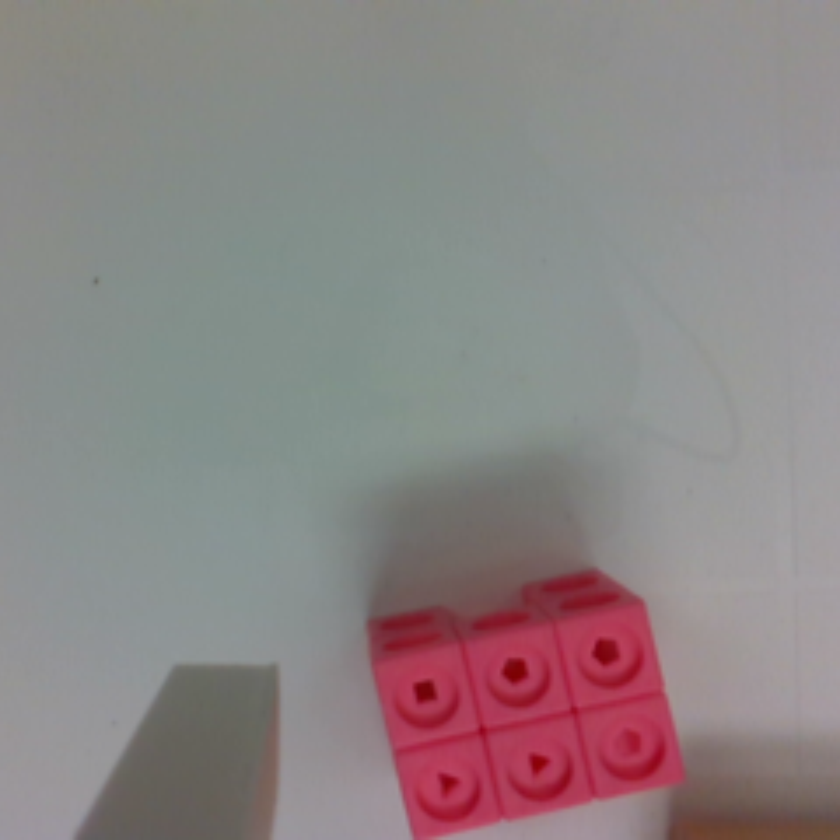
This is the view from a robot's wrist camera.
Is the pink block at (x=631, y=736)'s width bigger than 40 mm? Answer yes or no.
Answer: No
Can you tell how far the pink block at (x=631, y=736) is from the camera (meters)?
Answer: ~0.23 m
